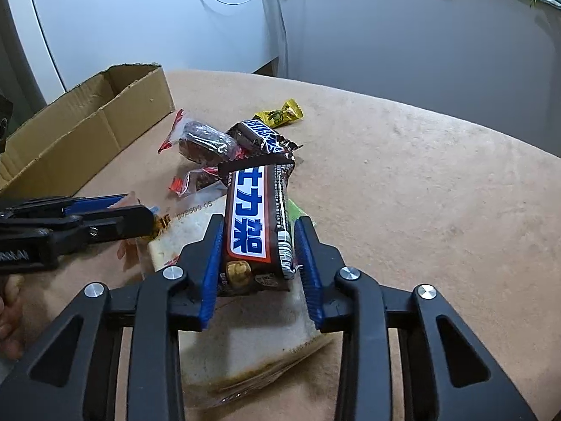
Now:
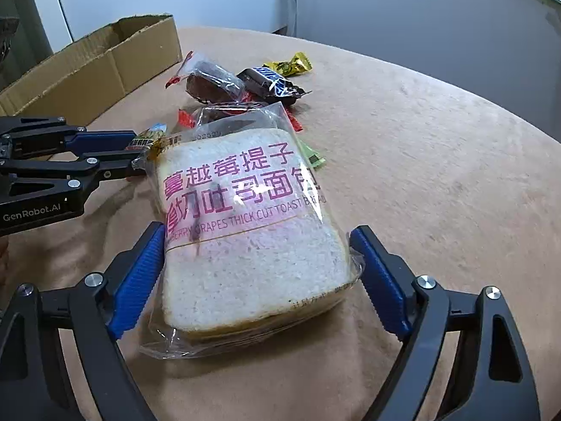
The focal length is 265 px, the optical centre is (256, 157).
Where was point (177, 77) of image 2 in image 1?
[169, 143]
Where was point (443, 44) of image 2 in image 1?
[433, 62]
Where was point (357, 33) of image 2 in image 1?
[347, 60]
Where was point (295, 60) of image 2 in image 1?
[286, 108]
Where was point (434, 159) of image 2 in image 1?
[428, 205]
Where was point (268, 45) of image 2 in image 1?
[258, 90]
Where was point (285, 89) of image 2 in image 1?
[276, 144]
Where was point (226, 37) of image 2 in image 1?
[216, 82]
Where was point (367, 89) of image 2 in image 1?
[359, 134]
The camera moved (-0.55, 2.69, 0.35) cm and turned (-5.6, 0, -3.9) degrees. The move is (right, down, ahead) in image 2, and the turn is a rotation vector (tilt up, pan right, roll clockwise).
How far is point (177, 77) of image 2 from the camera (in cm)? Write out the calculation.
Same point in image 1: (169, 143)
Lens distortion: too large to triangulate
Depth by eye ~ 19.4 cm
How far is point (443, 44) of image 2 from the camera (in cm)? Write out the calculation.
Same point in image 1: (433, 62)
Lens distortion: too large to triangulate
Depth by eye ~ 49.6 cm
